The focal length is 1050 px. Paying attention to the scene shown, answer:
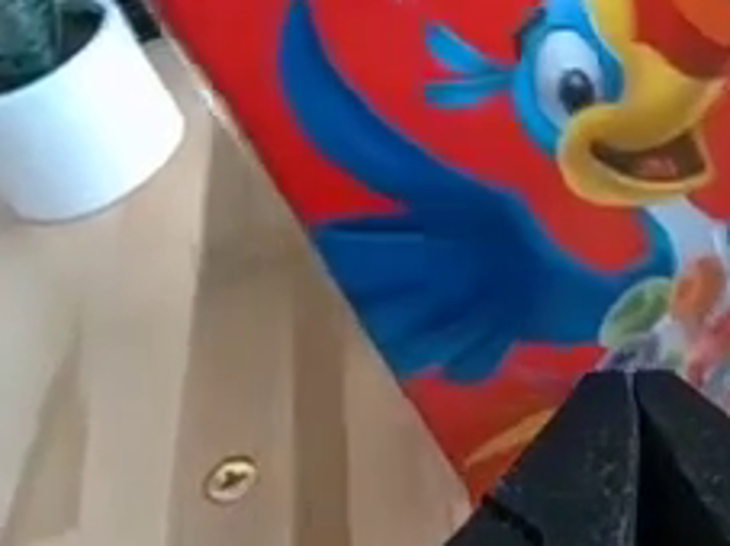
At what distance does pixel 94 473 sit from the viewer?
42.5 cm

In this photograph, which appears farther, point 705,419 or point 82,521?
point 82,521

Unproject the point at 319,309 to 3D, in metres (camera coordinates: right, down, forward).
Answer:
(-0.007, 0.006, 0.189)

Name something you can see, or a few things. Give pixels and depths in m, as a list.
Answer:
- box (538, 36): 0.096 m

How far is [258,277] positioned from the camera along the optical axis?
201 mm

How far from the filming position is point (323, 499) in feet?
0.520

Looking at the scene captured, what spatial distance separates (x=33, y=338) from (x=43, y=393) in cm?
3.9

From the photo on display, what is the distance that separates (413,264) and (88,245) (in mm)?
453

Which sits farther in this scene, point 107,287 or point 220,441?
point 107,287

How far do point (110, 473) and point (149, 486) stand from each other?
0.020 metres

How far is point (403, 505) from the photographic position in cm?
15.2

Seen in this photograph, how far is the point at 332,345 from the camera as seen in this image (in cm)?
18.2

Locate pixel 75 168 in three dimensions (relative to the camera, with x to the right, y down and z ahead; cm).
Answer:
(-13.7, -5.1, 53.4)

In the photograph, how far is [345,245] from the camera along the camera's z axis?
102 mm

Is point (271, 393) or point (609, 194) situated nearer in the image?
point (609, 194)

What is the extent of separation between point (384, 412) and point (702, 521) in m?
0.096

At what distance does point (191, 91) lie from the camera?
0.615 metres

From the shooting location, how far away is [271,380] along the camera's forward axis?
0.593ft
